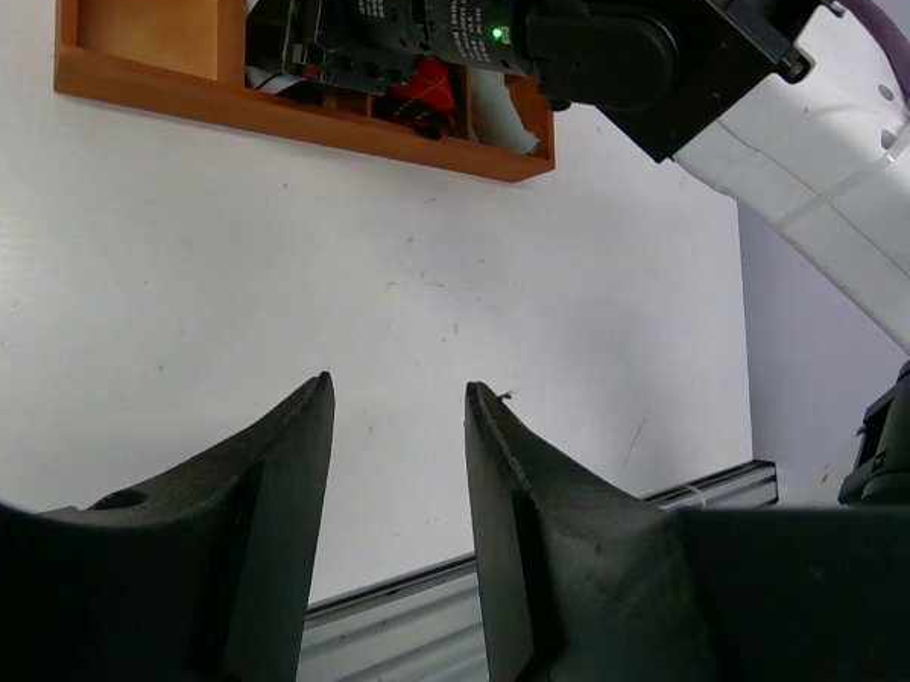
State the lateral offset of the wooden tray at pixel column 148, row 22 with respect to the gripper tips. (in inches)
Left: 6.3 in.

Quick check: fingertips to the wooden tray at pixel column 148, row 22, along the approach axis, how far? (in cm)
Around 27.7 cm.

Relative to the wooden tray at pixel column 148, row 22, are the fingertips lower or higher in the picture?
Lower.

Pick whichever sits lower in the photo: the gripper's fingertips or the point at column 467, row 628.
The point at column 467, row 628.

